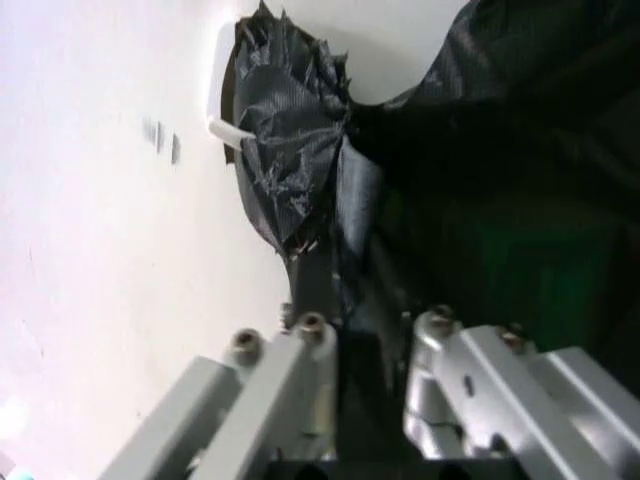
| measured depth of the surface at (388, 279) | 0.11 m |
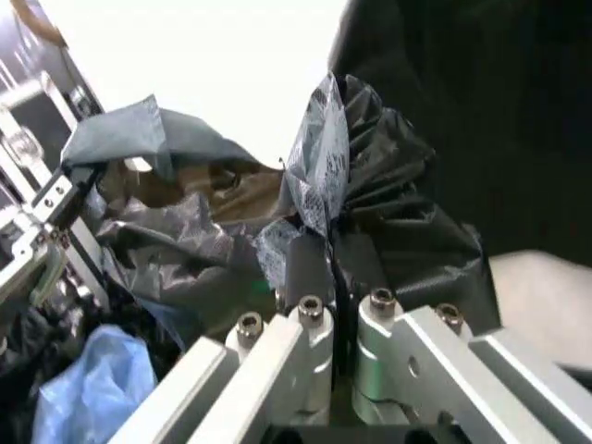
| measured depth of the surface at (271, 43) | 0.43 m |
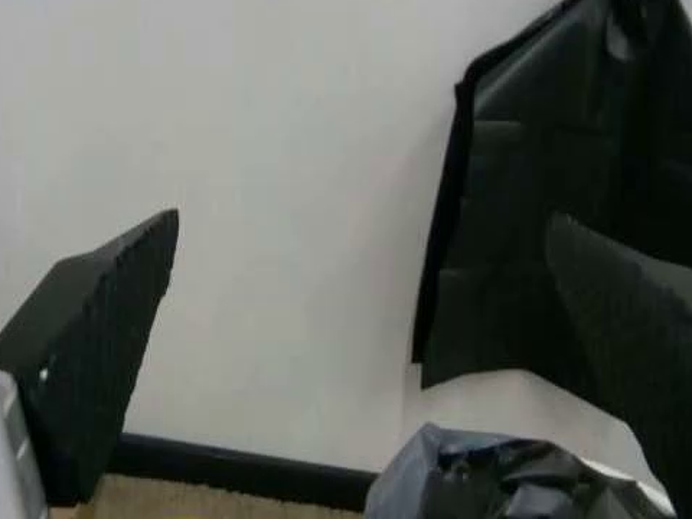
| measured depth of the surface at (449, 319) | 0.54 m |
